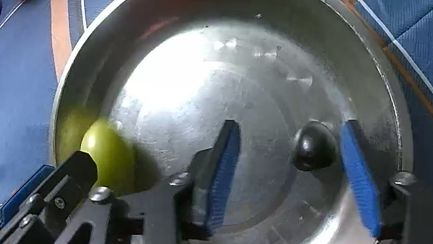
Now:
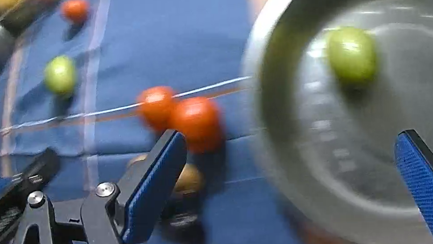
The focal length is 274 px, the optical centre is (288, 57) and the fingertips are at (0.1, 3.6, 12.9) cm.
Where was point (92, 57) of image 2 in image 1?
out of view
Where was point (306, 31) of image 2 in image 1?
[96, 113]
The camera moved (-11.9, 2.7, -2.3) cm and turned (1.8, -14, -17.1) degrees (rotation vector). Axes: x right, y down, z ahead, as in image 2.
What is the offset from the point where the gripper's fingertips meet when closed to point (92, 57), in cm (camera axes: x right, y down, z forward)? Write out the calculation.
Match in image 1: out of view, so can't triangulate
Depth by eye ~ 25.0 cm
Right of the camera ~ -22.1 cm
Down from the camera ~ 0.0 cm
Offset = (right, down, depth) - fingertips = (-22.1, 0.0, 25.0) - (0.1, 3.6, 12.9) = (-22.2, -3.6, 12.1) cm
Would closing now pinch that exact spot? no
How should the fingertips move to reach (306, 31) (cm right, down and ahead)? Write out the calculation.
Match in image 1: (96, 113)
Lens distortion: too large to triangulate
Depth by eye ~ 21.4 cm
Right of the camera = (x - centre x) * depth / focal length = (306 - 288) * 21.4 / 274 = 1.4 cm
Down from the camera = (y - centre y) * depth / focal length = (31 - 57) * 21.4 / 274 = -2.0 cm
Offset = (right, down, depth) - fingertips = (1.4, -2.0, 21.4) - (0.1, 3.6, 12.9) = (1.3, -5.6, 8.5) cm
Would closing now pinch that exact spot? no
